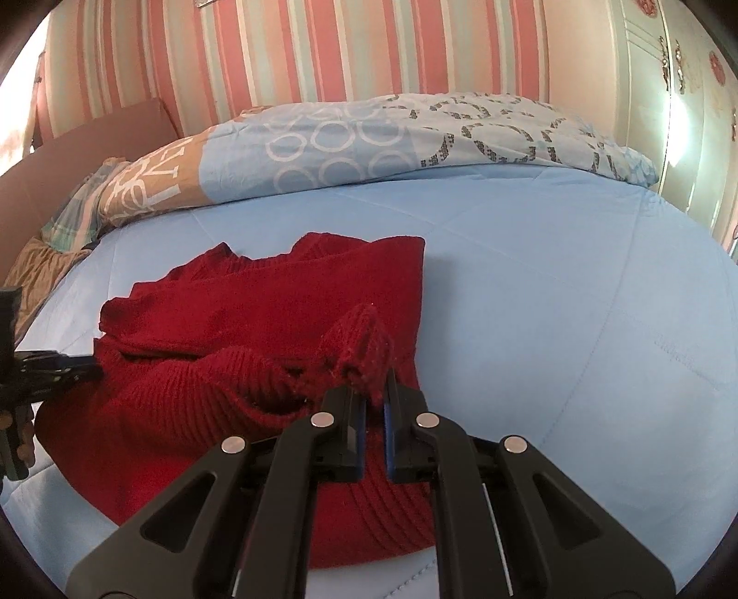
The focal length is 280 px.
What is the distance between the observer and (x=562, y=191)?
44.1cm

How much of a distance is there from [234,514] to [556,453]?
0.198 metres

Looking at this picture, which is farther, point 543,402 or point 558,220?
point 558,220

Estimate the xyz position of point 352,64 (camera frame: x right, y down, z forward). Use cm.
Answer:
(-8.6, -115.9, 108.4)

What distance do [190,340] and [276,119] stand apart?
0.593 m

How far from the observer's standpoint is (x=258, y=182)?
55.2 cm

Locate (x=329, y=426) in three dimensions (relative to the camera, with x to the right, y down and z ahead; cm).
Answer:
(-1.2, 3.8, 7.4)

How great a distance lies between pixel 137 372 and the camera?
213 mm

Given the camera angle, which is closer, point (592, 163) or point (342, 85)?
point (592, 163)

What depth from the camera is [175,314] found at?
10.14 inches

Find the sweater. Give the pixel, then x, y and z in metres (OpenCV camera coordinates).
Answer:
[240,314], at (-0.121, 0.018, 0.247)

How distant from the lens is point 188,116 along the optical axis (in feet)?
4.021

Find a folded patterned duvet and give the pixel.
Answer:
(346, 138)

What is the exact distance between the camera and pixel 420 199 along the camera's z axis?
17.97 inches

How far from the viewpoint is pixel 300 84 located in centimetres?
115.8

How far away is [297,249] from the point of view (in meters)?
0.347

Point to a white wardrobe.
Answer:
[683,92]

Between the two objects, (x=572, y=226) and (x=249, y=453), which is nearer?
(x=249, y=453)

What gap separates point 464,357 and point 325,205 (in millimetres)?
372

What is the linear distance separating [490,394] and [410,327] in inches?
3.25
